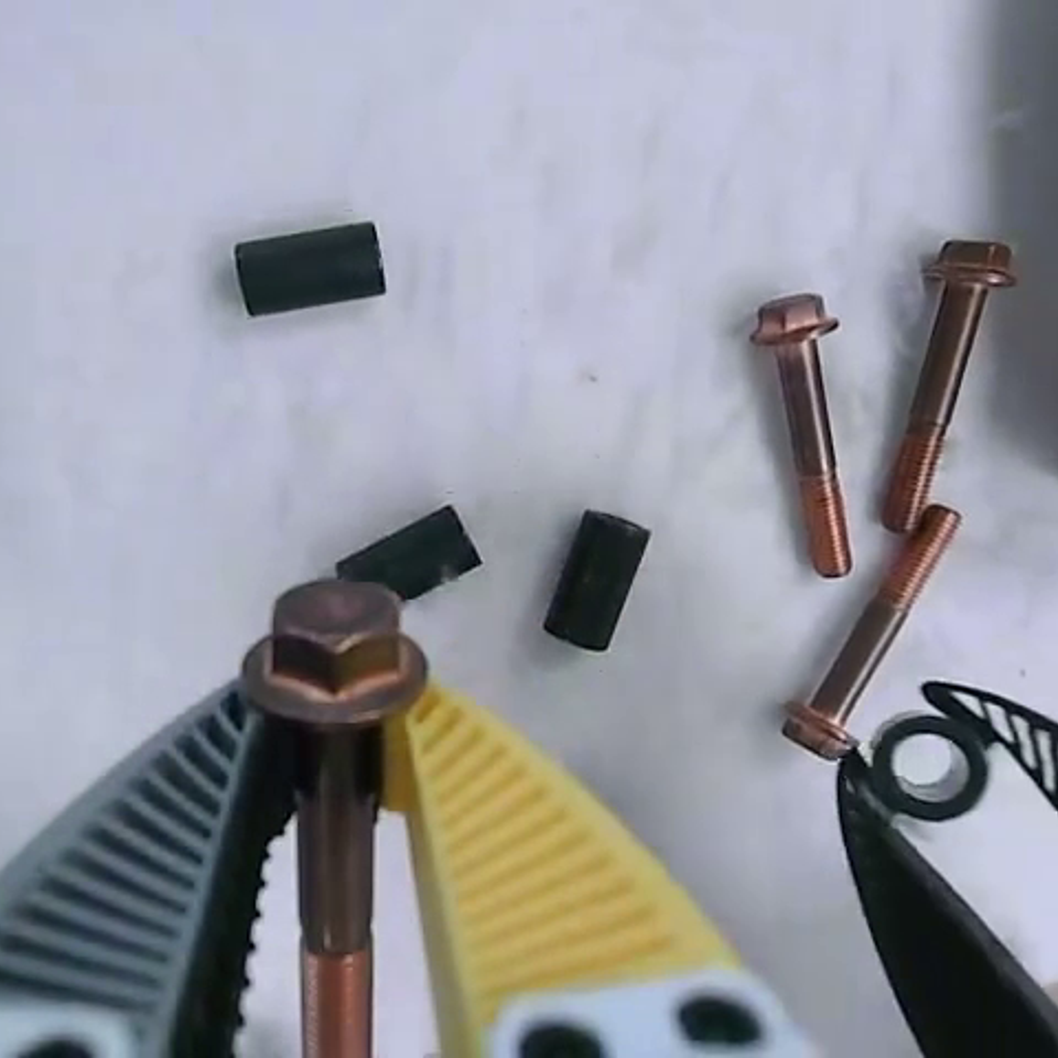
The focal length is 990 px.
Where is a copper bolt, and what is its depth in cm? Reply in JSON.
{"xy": [816, 721], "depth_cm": 27.2}
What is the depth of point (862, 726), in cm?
27.7
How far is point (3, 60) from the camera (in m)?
0.253
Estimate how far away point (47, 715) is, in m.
0.278
